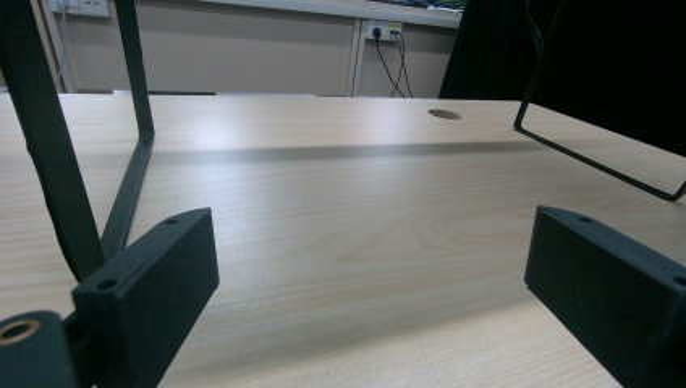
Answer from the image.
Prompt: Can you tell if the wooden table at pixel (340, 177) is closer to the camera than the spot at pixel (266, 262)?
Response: no

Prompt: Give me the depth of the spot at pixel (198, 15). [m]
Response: 1.311 metres

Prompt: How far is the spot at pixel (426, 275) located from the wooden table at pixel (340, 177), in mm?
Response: 109 millimetres

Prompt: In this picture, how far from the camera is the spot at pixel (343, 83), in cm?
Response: 161.6 centimetres

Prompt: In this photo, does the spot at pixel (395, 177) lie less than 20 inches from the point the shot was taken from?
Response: yes

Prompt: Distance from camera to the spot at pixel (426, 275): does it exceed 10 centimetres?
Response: yes

